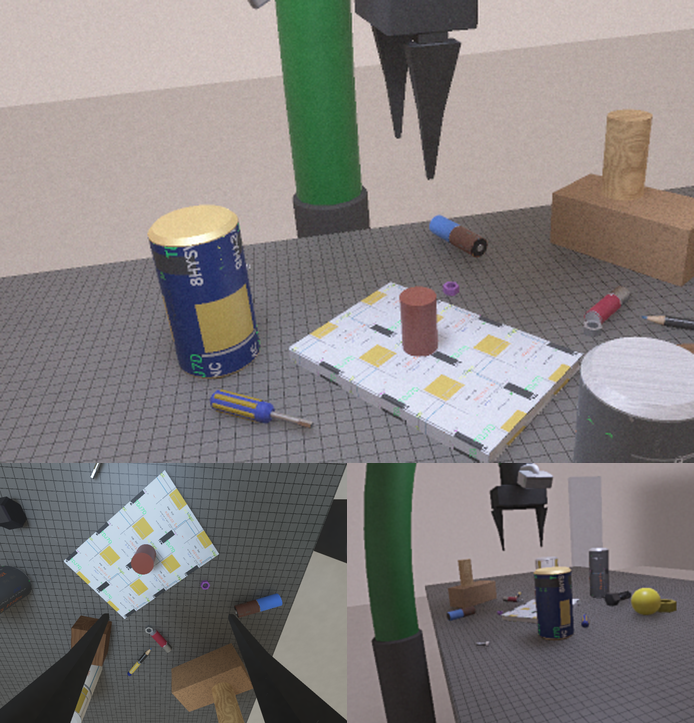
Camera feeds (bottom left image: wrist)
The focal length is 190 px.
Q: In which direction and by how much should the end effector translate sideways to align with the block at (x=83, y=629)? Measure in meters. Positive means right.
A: -0.137
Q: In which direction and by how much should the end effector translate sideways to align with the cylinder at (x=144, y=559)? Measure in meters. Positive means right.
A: -0.030
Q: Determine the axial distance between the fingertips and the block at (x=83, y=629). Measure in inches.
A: 4.7
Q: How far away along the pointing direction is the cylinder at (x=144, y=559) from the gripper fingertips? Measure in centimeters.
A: 9.7
